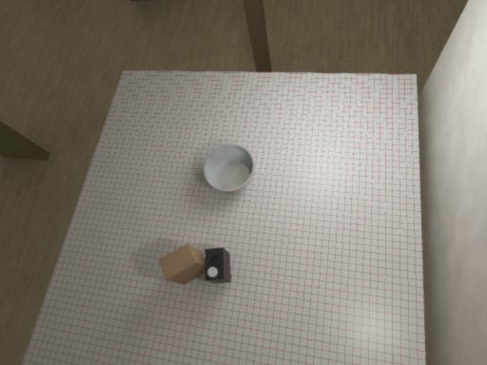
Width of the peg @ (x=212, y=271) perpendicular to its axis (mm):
22
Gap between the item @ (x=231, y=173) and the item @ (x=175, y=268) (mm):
156
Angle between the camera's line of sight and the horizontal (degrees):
66
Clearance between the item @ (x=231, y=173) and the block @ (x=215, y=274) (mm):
146
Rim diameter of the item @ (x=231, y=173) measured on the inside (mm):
128
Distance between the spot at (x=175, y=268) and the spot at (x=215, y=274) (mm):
90
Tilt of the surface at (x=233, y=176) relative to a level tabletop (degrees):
0
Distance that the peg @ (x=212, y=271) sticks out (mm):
7
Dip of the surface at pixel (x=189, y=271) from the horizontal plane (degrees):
89
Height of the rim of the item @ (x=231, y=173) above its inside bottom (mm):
62
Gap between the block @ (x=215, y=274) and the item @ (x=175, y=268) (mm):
8
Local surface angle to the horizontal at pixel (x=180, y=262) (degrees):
0
